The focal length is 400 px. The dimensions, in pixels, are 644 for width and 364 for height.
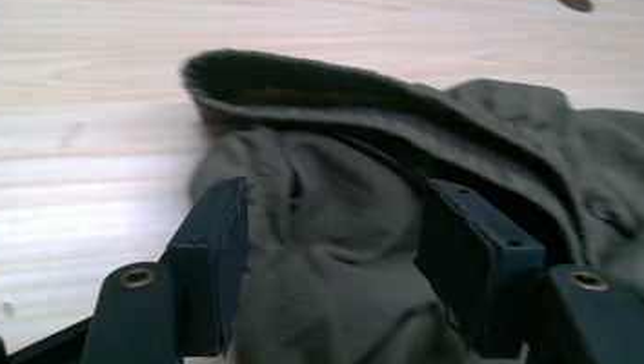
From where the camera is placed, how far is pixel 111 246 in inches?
6.24

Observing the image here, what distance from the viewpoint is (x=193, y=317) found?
0.239ft

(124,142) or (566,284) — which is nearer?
(566,284)

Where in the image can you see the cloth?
(483, 126)

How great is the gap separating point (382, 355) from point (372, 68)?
0.18 meters

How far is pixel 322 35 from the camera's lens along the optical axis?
0.891ft

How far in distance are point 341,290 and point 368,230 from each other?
34 millimetres

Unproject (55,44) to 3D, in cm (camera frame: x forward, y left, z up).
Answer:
(20.8, 14.5, 7.5)

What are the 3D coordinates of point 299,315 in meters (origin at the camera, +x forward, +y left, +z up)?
(0.155, 0.009, -0.053)

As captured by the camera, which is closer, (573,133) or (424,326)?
(424,326)

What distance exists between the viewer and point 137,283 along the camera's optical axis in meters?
0.06

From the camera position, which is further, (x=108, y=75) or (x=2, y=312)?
(x=108, y=75)

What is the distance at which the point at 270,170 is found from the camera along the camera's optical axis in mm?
189

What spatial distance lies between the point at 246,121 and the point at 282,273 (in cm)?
7.8

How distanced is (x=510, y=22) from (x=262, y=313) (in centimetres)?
32.9

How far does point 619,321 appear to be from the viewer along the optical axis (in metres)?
0.06

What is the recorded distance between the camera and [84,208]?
16.4 cm

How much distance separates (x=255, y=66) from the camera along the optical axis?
0.19 meters
